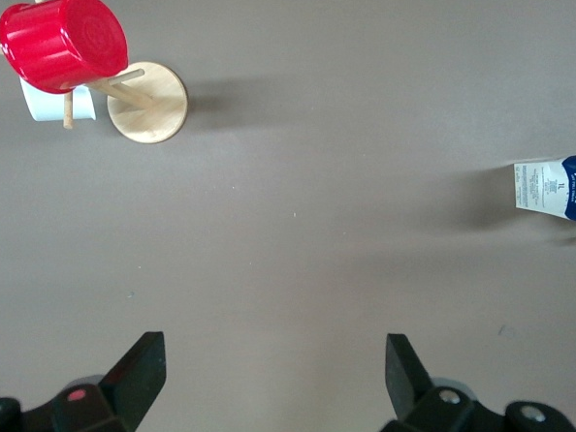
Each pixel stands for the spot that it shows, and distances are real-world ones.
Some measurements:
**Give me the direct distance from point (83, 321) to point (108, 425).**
640 mm.

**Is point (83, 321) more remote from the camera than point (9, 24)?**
Yes.

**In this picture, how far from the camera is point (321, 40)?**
570 mm.

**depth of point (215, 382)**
637 mm.

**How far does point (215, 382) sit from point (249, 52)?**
540 mm.

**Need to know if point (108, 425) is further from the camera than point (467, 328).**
No.

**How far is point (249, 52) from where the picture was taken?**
577 mm.

